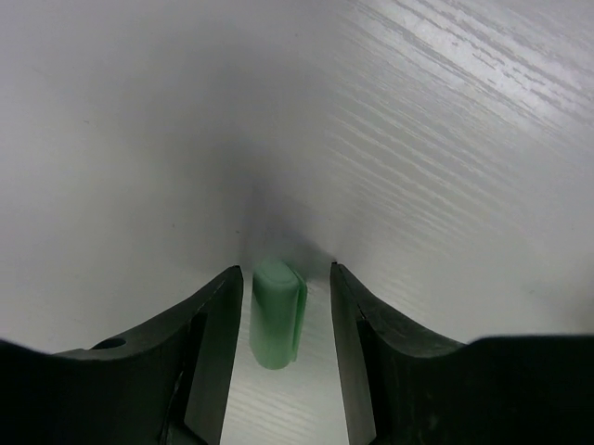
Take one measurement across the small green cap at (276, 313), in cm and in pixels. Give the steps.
Actual span: about 2.2 cm
Edges: (251, 312), (304, 316)
Apparent span = sqrt((304 - 251)^2 + (316 - 312)^2) = 53 px
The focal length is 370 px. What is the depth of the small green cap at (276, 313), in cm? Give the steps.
Depth = focal length * actual span / apparent span = 370 * 2.2 / 53 = 15.4 cm
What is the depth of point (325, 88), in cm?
12.4
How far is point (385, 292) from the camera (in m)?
0.153
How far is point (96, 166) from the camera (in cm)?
14.0
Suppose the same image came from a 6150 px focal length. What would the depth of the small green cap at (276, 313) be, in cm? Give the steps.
Depth = focal length * actual span / apparent span = 6150 * 2.2 / 53 = 255.3 cm
